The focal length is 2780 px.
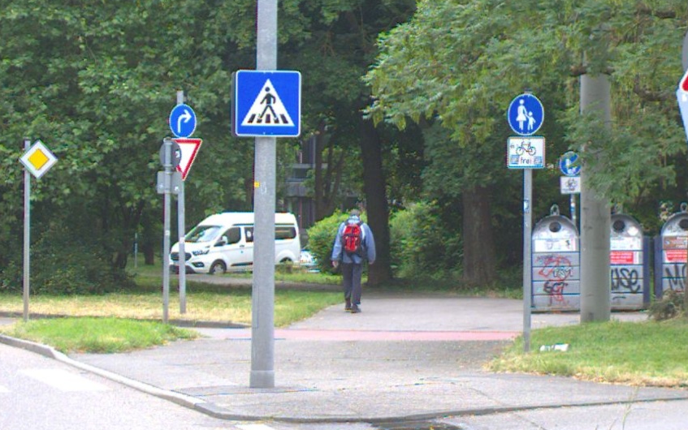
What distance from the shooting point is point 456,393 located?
24.8 metres

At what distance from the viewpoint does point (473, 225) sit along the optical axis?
72.0 meters

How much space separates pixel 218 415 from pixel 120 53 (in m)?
37.4

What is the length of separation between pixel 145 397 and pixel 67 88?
3479cm

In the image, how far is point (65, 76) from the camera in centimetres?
6146

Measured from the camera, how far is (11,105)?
60209 millimetres

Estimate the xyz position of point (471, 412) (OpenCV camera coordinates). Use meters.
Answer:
(1.06, 1.63, 23.10)

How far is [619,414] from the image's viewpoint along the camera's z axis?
2340 centimetres

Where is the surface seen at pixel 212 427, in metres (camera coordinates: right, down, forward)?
(-1.05, 1.68, 22.19)

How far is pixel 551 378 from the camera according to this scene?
87.2ft

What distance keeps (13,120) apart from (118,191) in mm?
2767

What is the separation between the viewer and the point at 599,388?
25405 mm

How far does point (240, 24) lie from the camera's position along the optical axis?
196 ft

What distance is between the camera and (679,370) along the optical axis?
26.6 m

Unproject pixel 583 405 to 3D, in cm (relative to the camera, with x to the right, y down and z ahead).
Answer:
(207, 164, 2407)
